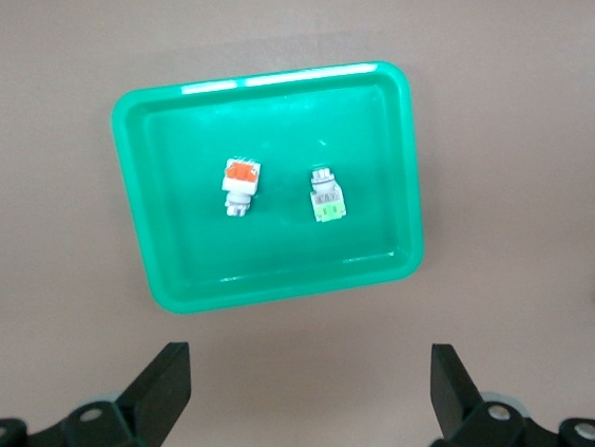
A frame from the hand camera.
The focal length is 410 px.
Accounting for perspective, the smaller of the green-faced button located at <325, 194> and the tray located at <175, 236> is the green-faced button.
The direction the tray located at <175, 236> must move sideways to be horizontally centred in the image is right.
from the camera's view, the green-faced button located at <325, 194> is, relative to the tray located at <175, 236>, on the right.
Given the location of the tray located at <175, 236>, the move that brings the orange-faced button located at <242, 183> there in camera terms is 9.0 cm to the left, 6.3 cm down and 3.4 cm forward.
